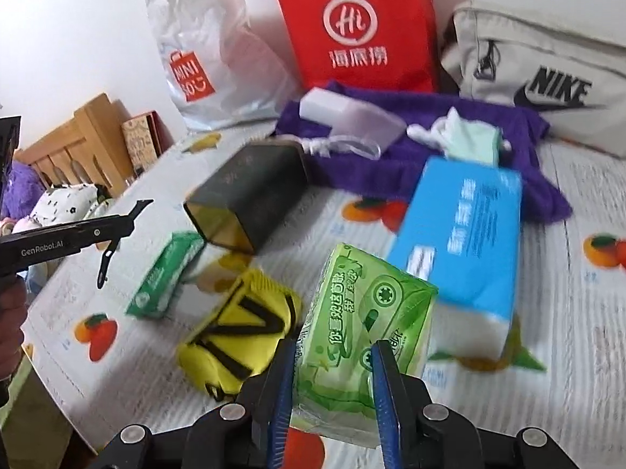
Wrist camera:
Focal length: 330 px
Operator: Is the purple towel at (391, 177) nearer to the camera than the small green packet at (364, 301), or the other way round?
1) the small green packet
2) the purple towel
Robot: 1)
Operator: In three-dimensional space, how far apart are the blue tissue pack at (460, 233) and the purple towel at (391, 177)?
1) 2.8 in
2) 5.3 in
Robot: 2)
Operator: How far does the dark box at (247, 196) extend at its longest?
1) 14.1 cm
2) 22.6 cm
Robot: 1)
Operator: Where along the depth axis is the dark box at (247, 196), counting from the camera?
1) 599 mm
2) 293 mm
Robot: 2)
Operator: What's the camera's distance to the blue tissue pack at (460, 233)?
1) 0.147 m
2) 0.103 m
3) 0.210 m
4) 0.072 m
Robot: 3)
